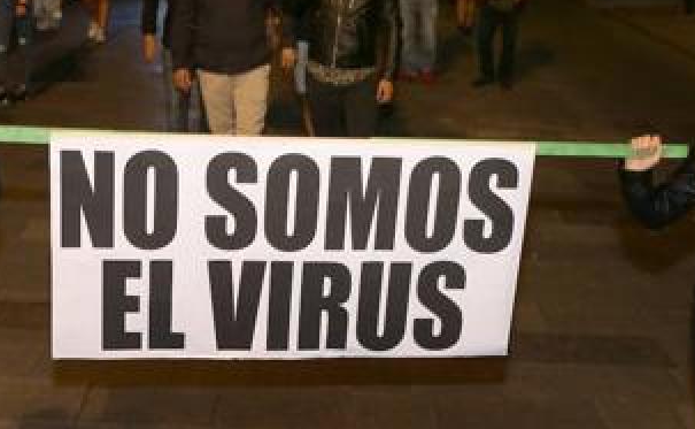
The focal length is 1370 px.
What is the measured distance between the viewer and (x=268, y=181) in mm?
4198

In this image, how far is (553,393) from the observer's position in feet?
19.9

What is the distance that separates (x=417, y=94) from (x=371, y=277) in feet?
32.4

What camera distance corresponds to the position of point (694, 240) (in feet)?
28.6

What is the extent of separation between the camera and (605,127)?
41.4 feet

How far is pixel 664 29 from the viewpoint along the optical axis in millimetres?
20603

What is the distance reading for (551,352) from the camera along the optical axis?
21.7 ft

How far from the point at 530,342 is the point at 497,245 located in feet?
8.02

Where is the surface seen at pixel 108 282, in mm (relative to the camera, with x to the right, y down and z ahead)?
(-741, 211, 4214)

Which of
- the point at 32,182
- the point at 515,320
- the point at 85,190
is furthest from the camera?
the point at 32,182

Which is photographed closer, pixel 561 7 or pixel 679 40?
pixel 679 40

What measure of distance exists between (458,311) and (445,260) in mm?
182

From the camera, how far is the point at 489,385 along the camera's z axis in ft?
20.1

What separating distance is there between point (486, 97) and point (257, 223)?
10090 millimetres

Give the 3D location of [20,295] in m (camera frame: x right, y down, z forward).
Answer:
(-1.73, 0.43, 7.13)

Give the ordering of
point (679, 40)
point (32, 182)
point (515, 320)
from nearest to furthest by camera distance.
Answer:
1. point (515, 320)
2. point (32, 182)
3. point (679, 40)

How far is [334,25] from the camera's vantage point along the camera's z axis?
7.92 meters

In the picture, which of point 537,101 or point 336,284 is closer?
point 336,284

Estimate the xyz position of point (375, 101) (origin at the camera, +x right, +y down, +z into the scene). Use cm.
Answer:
(16, -66, 810)

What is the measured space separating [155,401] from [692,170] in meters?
2.58

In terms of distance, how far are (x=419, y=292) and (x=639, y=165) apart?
30.5 inches

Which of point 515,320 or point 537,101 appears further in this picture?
point 537,101

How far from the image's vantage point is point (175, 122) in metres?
9.80
